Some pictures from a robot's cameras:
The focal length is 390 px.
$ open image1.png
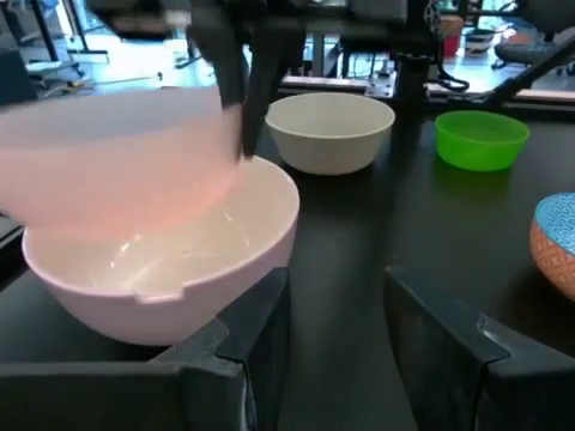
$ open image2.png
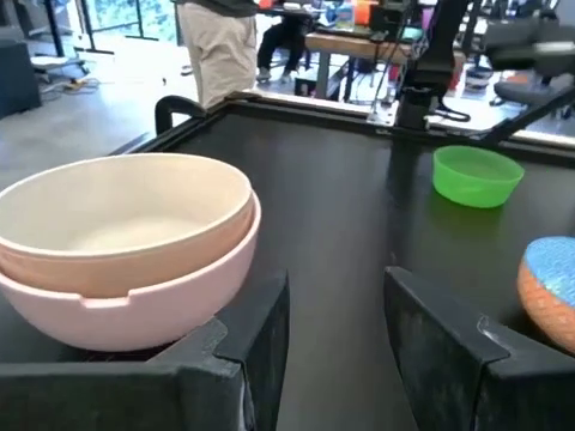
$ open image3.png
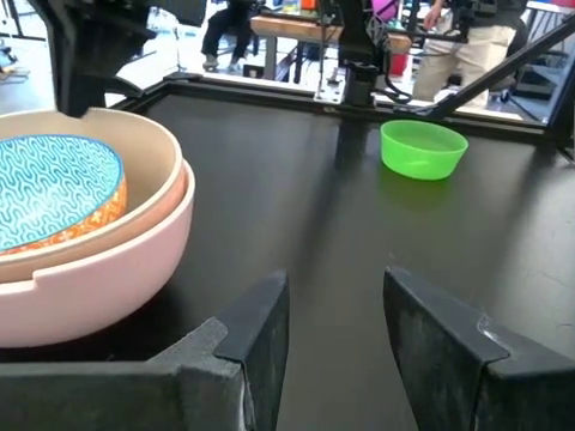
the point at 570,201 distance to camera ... 512 millimeters
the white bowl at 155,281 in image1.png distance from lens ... 316 millimeters
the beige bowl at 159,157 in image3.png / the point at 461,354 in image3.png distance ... 268 millimeters
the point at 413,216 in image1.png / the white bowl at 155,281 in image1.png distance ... 278 millimeters
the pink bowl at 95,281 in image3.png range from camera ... 207 millimeters
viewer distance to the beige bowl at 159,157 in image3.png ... 291 millimeters
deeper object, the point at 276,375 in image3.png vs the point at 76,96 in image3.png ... the point at 76,96 in image3.png
